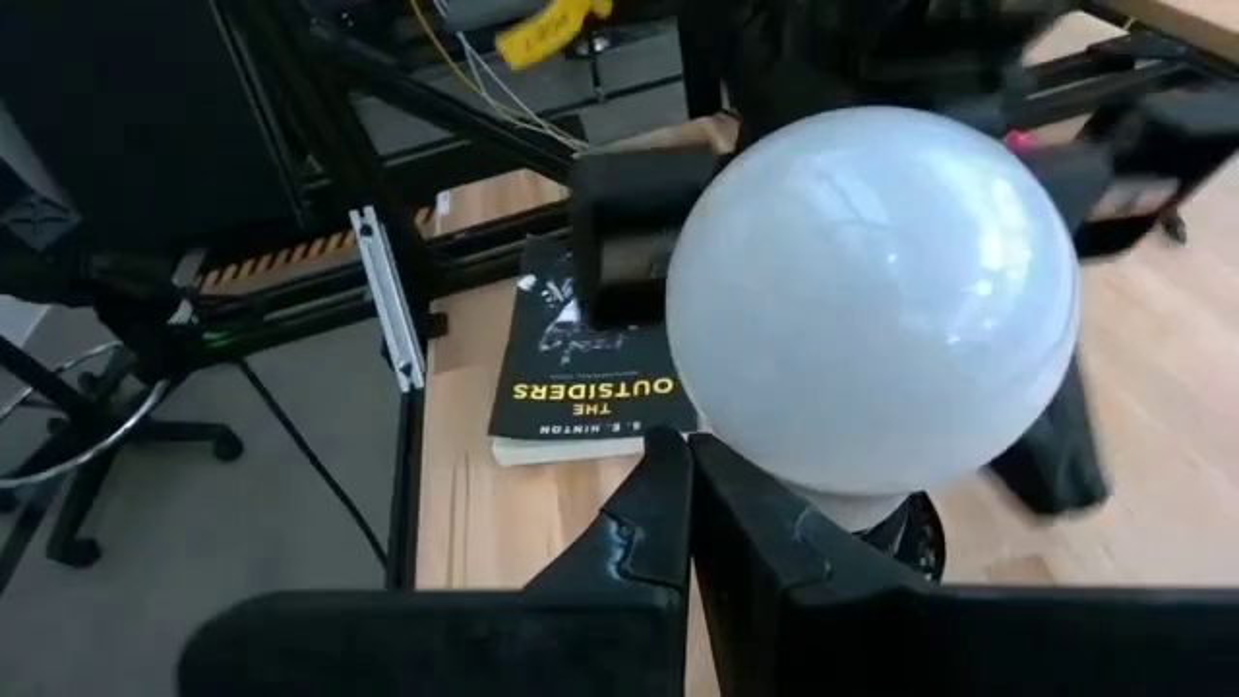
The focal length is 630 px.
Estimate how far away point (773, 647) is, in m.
0.060
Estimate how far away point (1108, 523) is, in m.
0.330
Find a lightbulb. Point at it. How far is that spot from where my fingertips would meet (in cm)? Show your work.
Where the fingertips would meet: at (693, 459), depth ≈ 10.9 cm
Lightbulb: at (874, 301), depth ≈ 8.2 cm
Ahead = object depth - fingertip depth = 8.2 - 10.9 = -2.7 cm
Right of the fingertips ≈ 2.1 cm
Down from the fingertips ≈ -2.5 cm
Total distance = sqrt(ahead^2 + right^2 + down^2) = sqrt((-2.7)^2 + 2.1^2 + (-2.5)^2) = 4.2 cm
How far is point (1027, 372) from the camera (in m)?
0.085
